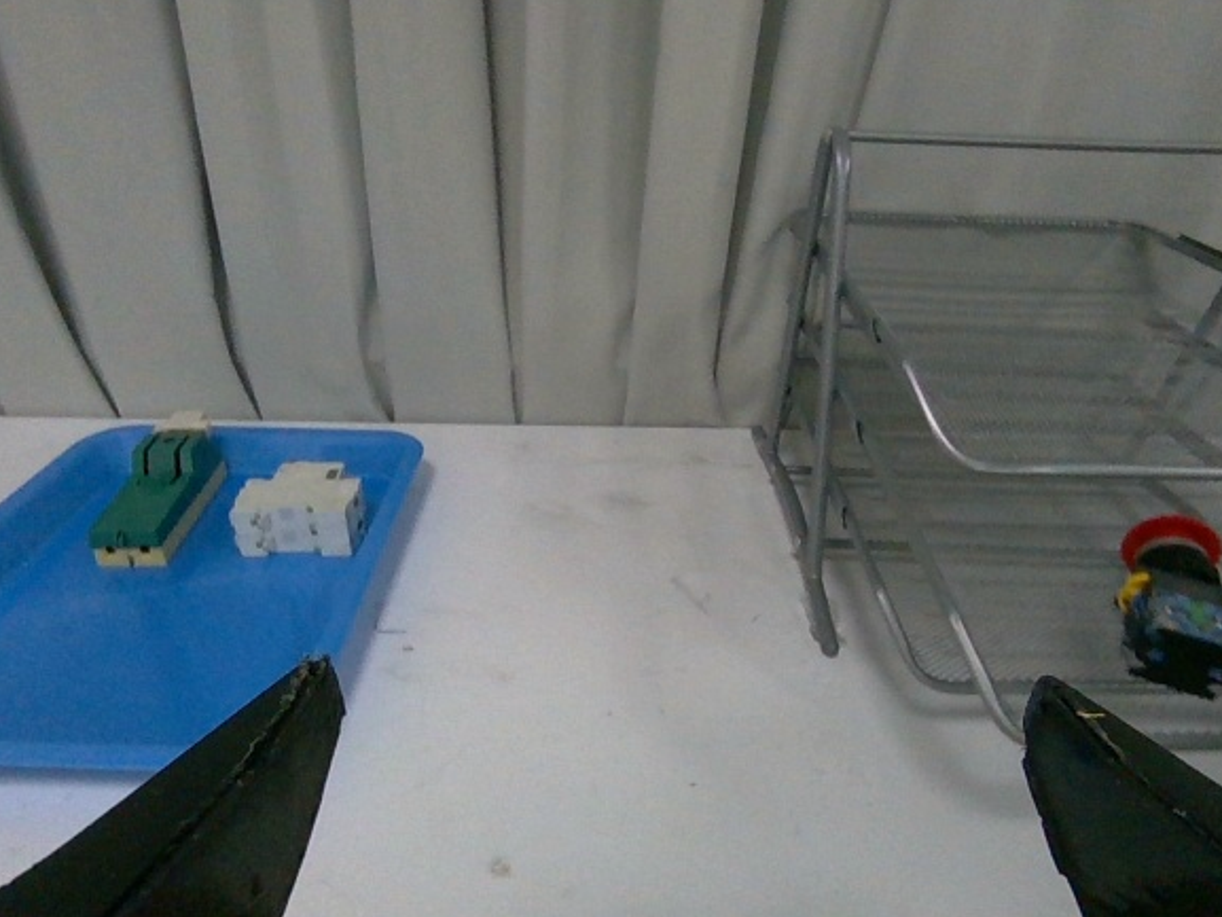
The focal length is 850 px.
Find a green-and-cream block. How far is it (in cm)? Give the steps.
Location: (155, 496)
Edges: (112, 566), (203, 430)
Size in pixels = √((203 - 112)² + (566 - 430)²) = 164 px
Actual size ≈ 12.0 cm
Depth = focal length × actual size / size in pixels = 850 × 12.0 / 164 = 62.2 cm
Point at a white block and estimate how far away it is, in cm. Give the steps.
Location: (295, 509)
Edges: (234, 508), (365, 508)
Size in pixels = 365 - 234 = 131 px
Actual size ≈ 8.5 cm
Depth = focal length × actual size / size in pixels = 850 × 8.5 / 131 = 55.2 cm
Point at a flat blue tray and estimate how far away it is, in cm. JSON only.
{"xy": [22, 651], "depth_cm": 49.6}
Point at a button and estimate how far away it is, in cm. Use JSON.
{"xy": [1180, 606], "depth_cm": 39.2}
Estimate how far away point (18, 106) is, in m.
0.596
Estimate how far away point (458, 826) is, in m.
0.397
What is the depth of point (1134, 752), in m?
0.083
